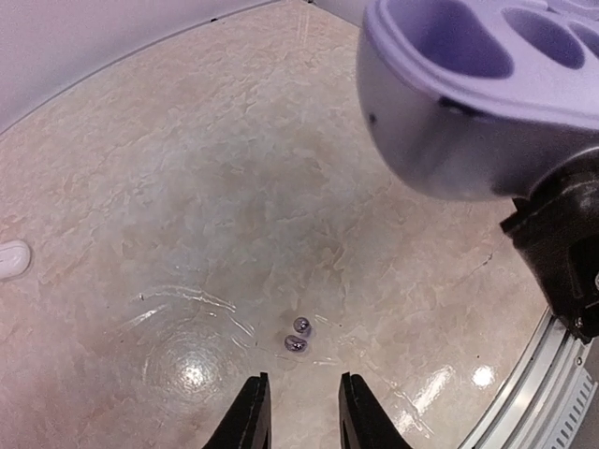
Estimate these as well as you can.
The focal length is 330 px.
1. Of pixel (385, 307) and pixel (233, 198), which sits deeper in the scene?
Pixel (233, 198)
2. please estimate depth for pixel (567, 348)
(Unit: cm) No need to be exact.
Roughly 27 centimeters
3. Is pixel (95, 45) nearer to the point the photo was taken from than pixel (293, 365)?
No
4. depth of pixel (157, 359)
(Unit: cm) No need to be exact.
Roughly 25 centimeters
